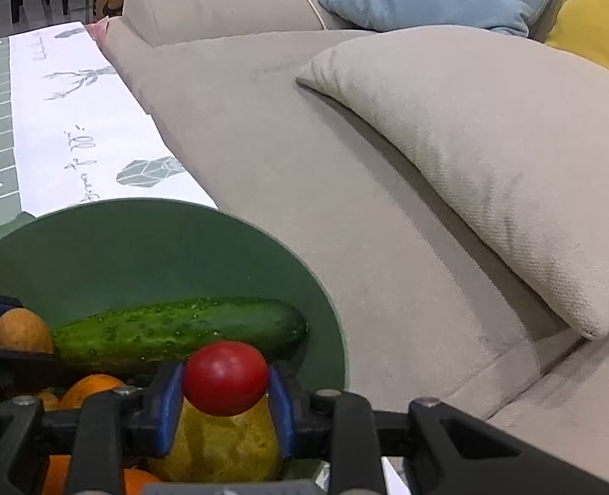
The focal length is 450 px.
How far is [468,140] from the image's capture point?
35.0cm

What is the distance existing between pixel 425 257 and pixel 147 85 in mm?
415

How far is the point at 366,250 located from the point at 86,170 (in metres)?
0.264

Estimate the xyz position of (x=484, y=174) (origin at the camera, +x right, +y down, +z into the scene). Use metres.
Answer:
(0.140, -0.056, 0.330)

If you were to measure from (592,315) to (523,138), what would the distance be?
15.8 cm

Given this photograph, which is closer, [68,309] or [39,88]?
[68,309]

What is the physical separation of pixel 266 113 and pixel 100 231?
30.1 cm

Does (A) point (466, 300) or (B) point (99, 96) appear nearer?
(A) point (466, 300)

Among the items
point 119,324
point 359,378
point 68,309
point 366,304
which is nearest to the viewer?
point 119,324

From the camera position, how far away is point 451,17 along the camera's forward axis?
68.4 centimetres

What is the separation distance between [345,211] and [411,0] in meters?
0.573

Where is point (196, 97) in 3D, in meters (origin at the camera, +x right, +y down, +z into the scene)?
(-0.126, -0.184, 0.526)

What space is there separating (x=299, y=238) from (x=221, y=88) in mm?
288

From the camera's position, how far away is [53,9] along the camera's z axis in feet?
8.221

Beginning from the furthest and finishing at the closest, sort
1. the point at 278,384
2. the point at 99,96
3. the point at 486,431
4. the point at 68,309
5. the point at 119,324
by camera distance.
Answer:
the point at 99,96, the point at 68,309, the point at 119,324, the point at 278,384, the point at 486,431

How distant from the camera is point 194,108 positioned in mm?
501

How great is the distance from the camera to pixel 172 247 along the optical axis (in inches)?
9.73

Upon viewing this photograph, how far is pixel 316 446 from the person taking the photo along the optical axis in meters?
0.097

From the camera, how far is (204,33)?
747mm

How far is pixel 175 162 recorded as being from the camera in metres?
0.413

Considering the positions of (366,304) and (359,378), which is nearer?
(359,378)

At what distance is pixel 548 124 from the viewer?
356mm

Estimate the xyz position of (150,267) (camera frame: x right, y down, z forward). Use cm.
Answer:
(-8.8, 1.2, 25.3)
